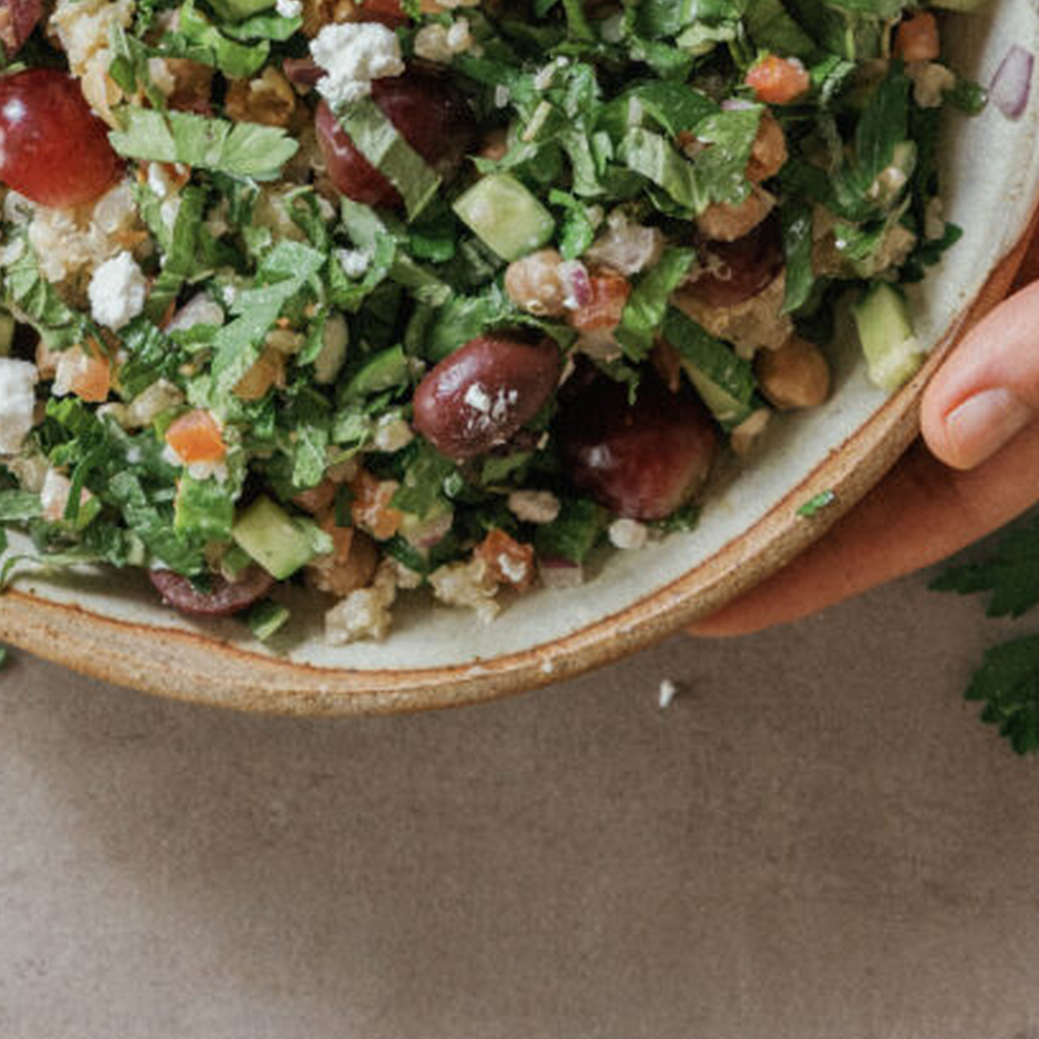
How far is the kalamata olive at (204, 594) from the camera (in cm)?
85.0
